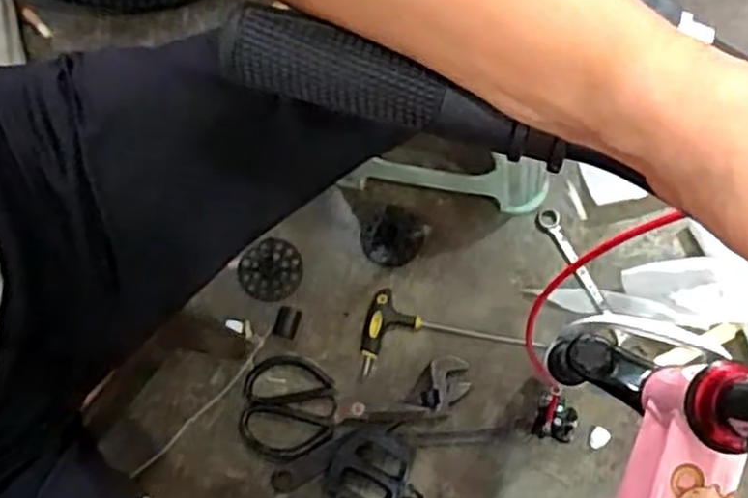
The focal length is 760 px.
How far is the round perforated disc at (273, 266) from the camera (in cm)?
89.4
